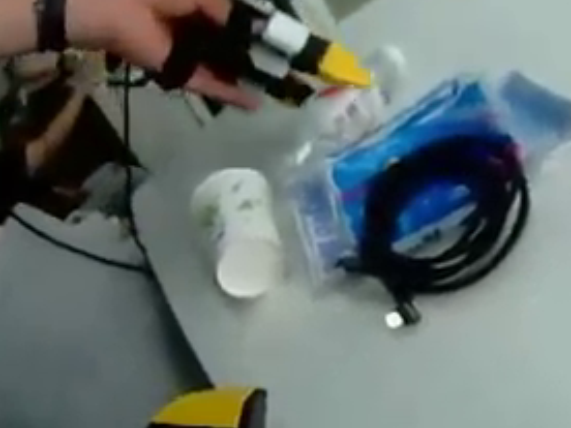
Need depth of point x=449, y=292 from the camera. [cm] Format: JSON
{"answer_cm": 23.4}
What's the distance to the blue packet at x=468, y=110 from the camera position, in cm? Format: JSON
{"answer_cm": 27.6}
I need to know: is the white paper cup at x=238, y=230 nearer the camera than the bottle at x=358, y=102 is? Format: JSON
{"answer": true}
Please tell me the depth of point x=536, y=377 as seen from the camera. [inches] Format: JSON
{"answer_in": 6.8}
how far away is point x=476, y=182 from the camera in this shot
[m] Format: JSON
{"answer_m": 0.258}
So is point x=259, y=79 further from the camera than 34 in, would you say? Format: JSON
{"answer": false}
